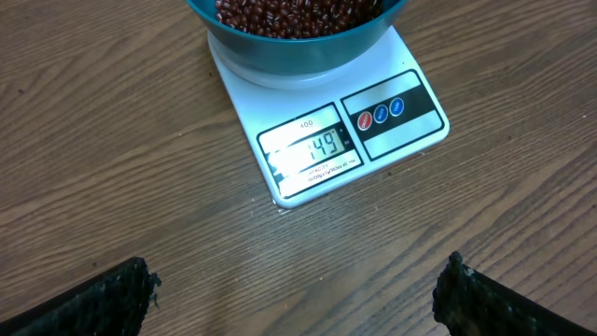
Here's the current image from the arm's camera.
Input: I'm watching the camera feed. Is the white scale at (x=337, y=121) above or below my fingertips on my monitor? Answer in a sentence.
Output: In the picture, the white scale at (x=337, y=121) is above the fingertips.
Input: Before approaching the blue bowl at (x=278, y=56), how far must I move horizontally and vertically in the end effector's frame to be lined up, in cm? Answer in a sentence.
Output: It's 1.2 cm left and 5.3 cm up in the gripper's frame.
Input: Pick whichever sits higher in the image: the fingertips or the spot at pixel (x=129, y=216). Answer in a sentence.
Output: The spot at pixel (x=129, y=216) is higher in the image.
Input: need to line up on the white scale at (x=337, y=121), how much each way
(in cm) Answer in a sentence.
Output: I'd say 3.0 cm right and 0.0 cm up.
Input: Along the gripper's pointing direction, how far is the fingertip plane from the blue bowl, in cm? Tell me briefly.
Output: Something like 12.2 cm.
